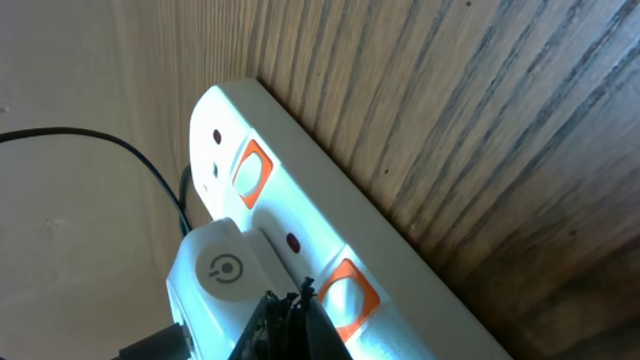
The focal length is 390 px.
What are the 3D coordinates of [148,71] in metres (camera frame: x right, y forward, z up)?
(-0.137, 0.304, 0.087)

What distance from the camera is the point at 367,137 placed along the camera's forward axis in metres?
0.116

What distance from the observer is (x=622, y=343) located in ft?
0.249

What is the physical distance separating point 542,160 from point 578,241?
0.017 meters

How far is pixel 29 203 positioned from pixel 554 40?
55.3 cm

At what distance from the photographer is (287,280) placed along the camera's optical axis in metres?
0.119

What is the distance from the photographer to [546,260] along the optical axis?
0.272ft

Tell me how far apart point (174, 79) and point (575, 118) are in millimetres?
237

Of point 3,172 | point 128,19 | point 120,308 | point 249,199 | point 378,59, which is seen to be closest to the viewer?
point 378,59

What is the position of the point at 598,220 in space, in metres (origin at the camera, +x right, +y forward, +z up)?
(0.050, 0.073, -0.007)

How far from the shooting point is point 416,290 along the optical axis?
0.104m

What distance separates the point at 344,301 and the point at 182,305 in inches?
1.83

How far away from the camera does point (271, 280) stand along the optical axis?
0.373ft

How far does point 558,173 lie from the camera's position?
0.248ft

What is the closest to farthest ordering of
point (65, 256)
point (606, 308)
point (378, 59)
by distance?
point (606, 308)
point (378, 59)
point (65, 256)

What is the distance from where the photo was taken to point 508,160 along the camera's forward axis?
3.26 inches

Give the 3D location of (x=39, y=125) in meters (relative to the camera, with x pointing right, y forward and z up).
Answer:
(-0.295, 0.393, 0.058)

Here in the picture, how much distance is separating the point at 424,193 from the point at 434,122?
0.065ft

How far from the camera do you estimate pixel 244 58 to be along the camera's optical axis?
164 millimetres

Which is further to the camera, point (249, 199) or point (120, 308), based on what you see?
point (120, 308)

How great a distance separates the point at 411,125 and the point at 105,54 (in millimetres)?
381

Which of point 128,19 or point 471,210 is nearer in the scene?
point 471,210
